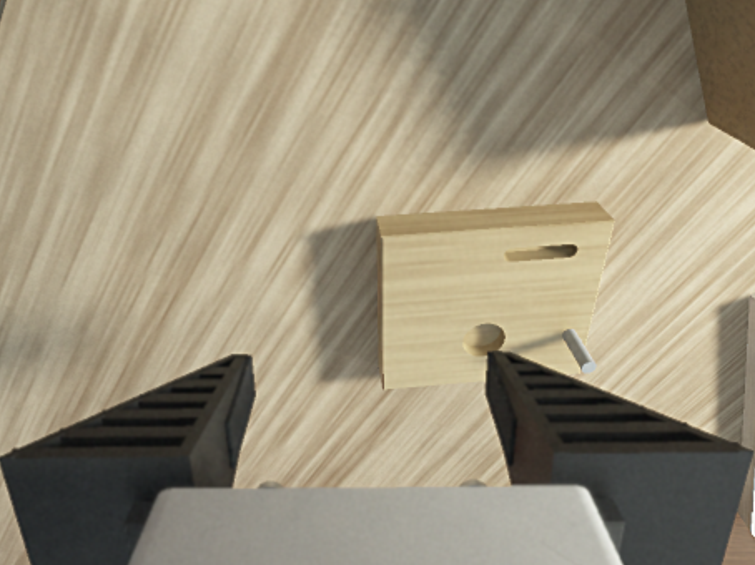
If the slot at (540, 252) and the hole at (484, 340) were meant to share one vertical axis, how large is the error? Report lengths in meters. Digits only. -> 0.04
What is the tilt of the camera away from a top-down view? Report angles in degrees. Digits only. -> 36
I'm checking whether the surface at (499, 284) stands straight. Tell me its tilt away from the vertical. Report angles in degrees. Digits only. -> 90
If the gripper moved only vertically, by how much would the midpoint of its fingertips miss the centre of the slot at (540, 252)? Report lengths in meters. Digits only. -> 0.06
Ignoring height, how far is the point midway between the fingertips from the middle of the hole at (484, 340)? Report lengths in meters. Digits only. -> 0.06
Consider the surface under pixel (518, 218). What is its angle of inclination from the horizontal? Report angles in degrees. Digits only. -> 89
